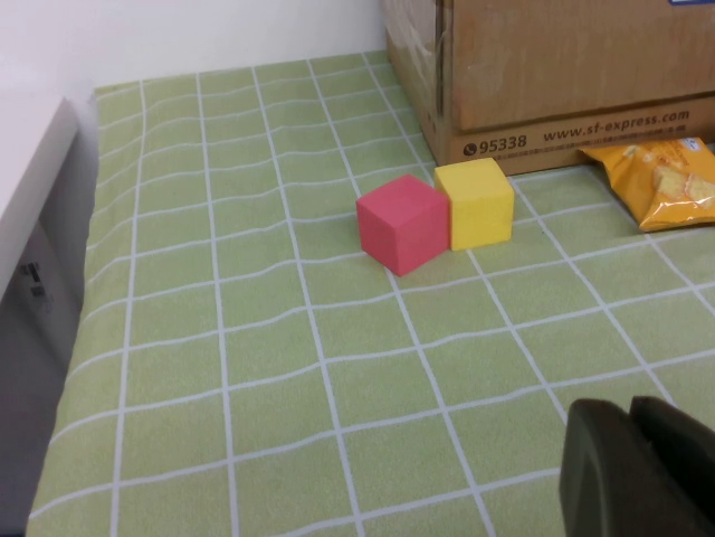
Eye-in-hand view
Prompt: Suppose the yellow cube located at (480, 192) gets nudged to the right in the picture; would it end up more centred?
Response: No

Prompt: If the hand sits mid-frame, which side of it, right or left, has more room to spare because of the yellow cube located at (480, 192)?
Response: Left

